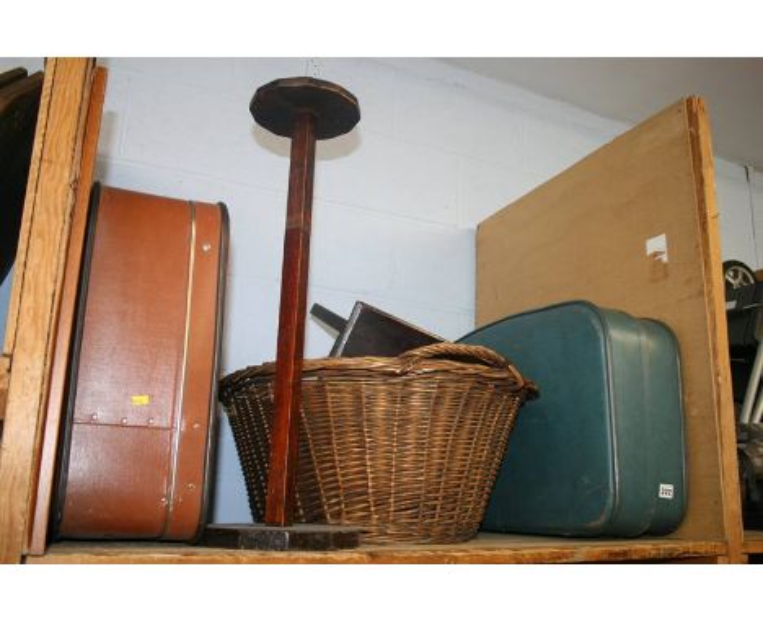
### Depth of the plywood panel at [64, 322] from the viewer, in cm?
173.0cm.

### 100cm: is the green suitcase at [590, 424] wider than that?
No.

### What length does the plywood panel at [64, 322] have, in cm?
74.6cm.

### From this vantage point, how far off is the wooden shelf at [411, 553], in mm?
1862mm.

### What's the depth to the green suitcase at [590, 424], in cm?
228.4cm.

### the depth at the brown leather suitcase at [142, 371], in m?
1.934m.

